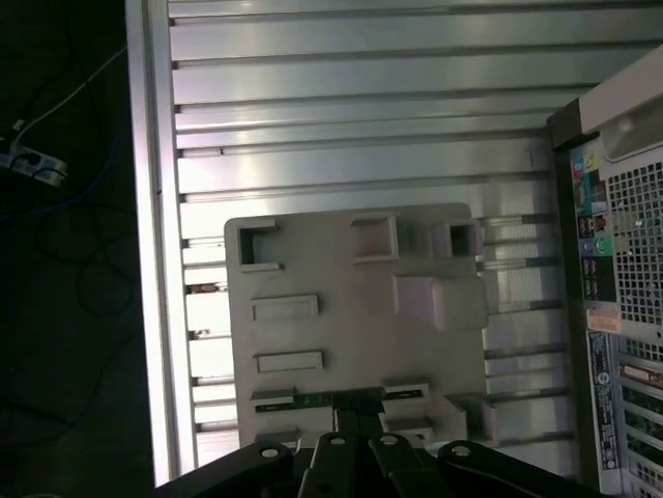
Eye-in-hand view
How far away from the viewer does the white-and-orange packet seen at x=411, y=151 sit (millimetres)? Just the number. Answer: white-and-orange packet not found
